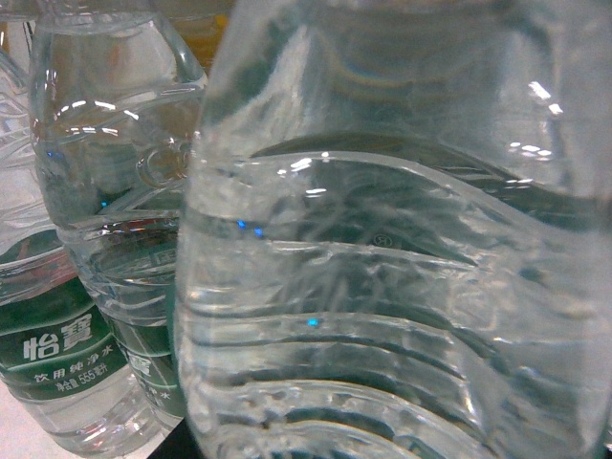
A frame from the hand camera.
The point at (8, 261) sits 13 cm from the camera.
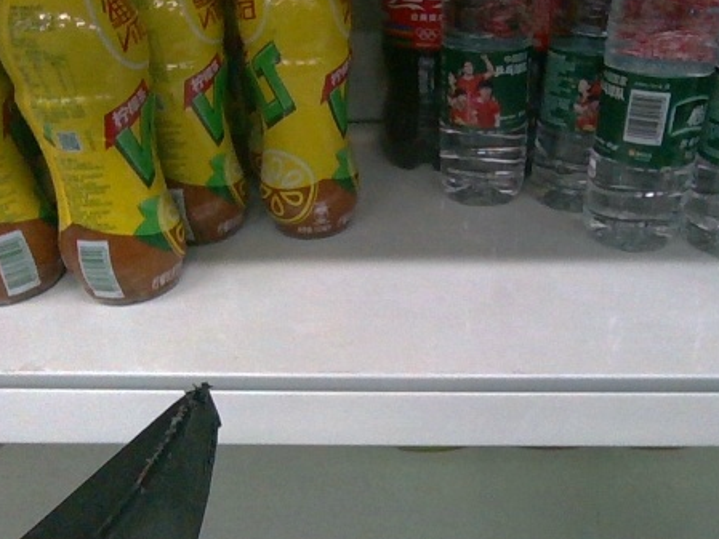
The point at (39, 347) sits 35 cm from the camera.
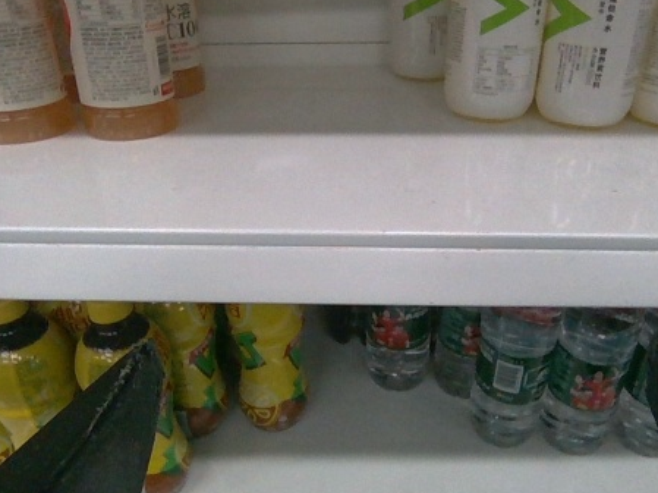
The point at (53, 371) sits 44 cm from the camera.
